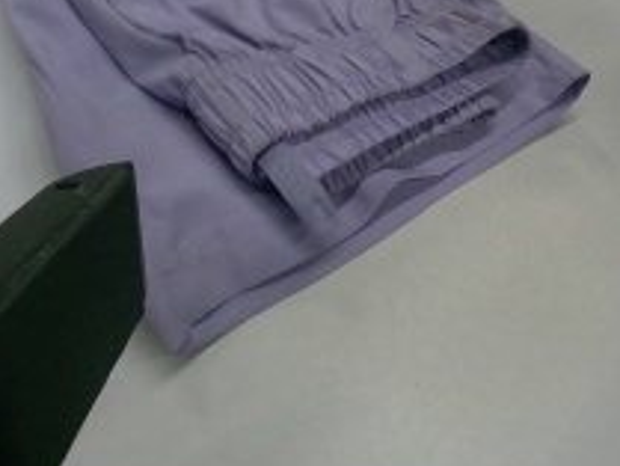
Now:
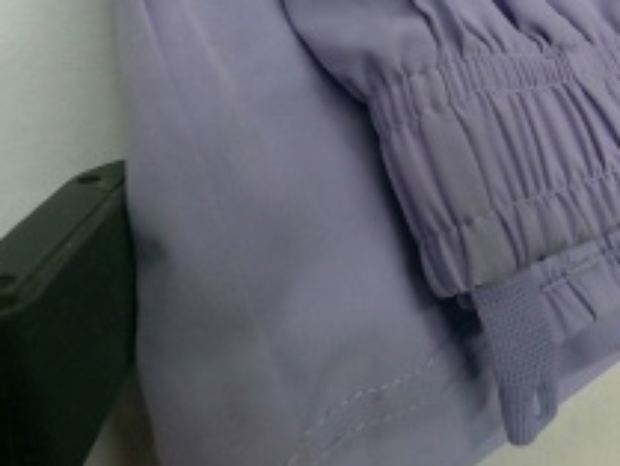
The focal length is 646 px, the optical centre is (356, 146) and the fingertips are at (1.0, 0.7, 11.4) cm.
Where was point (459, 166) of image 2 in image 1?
[227, 106]
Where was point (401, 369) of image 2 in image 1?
[233, 213]
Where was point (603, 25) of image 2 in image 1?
[317, 34]
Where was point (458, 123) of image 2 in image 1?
[223, 90]
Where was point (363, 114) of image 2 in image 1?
[185, 113]
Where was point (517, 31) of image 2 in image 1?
[258, 48]
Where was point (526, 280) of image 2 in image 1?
[289, 151]
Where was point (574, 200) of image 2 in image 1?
[306, 108]
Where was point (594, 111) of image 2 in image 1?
[312, 69]
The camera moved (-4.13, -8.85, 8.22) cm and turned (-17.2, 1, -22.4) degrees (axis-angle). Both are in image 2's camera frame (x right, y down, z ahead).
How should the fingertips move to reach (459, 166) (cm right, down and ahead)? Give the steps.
Match in image 1: (227, 106)
Lens distortion: small
With the camera's turn undone = (227, 106) rotated by (17.2, -1, 22.4) degrees = (272, -148)
Parallax in y = -148 - 166 = -314 px
Pixels from centre = -148 - 146 = -294 px
Depth = (focal length × move down - pixels from centre × move ahead) / parallax = (646 × (-8.85) - (-294) × 8.22) / (-314) = (-5717.1 - (-2416.68)) / (-314) = -3300.42 / (-314) = 10.5 cm
Right of the camera = (x - centre x) × depth / focal length = (459 - 356) × 10.5 / 646 = 1.7 cm
Down from the camera = (y - centre y) × depth / focal length = (166 - 146) × 10.5 / 646 = 0.3 cm
From the fingertips = (right, down, depth) - fingertips = (1.7, 0.3, 10.5) - (1.0, 0.7, 11.4) = (0.7, -0.4, -0.9) cm
Between the fingers? yes
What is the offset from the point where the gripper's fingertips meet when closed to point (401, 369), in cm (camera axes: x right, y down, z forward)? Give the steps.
Match in image 1: (233, 213)
Lens distortion: small
With the camera's turn undone = (233, 213) rotated by (17.2, -1, 22.4) degrees = (240, -34)
Parallax in y = -34 - 369 = -403 px
Pixels from centre = -34 - 146 = -180 px
Depth = (focal length × move down - pixels from centre × move ahead) / parallax = (646 × (-8.85) - (-180) × 8.22) / (-403) = (-5717.1 - (-1479.6)) / (-403) = -4237.5 / (-403) = 10.5 cm
Right of the camera = (x - centre x) × depth / focal length = (401 - 356) × 10.5 / 646 = 0.7 cm
Down from the camera = (y - centre y) × depth / focal length = (369 - 146) × 10.5 / 646 = 3.6 cm
From the fingertips = (right, down, depth) - fingertips = (0.7, 3.6, 10.5) - (1.0, 0.7, 11.4) = (-0.3, 2.9, -0.9) cm
Between the fingers? no
